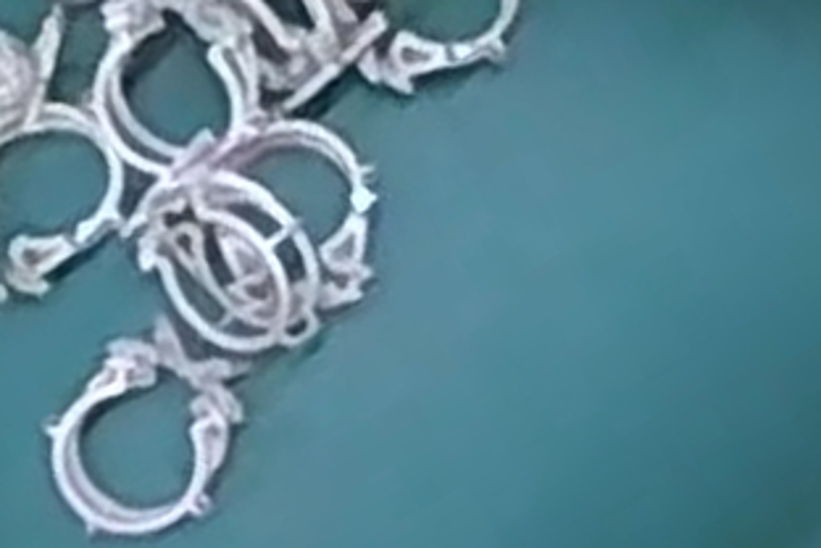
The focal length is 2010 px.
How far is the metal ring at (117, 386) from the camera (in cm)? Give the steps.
Edges: (159, 323), (158, 533)
Actual size ≈ 3.2 cm
Apparent size = sqrt((159 - 158)^2 + (533 - 323)^2) = 210 px
Depth = focal length * actual size / apparent size = 2010 * 3.2 / 210 = 30.6 cm
